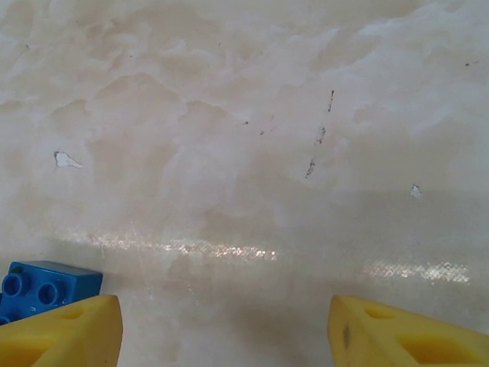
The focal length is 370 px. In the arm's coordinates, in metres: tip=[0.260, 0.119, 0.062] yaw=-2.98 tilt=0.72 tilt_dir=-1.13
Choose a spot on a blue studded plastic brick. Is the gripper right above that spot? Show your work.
Blue studded plastic brick: at (36, 287)
Where the gripper would land: (257, 296)
Offset right in the picture ≈ -0.085 m
Offset up in the picture ≈ 0.004 m
Picture right, in the arm's axes = (cos(yaw), sin(yaw)) = (cos(-2.98), sin(-2.98)) = (-0.987, -0.161)
Picture up, in the arm's axes = (-sin(yaw), cos(yaw)) = (0.161, -0.987)
Move = offset right * picture right + offset up * picture up = -0.085 * (-0.987, -0.161) + 0.004 * (0.161, -0.987) = (0.085, 0.010) m
New position = tip + move = (0.260, 0.119) + (0.085, 0.010) = (0.345, 0.129) m
Length of the move = sqrt(0.085^2 + 0.010^2) = 0.086 m
Lined up (within 0.02 m)? 0.086 >= 0.02, so no
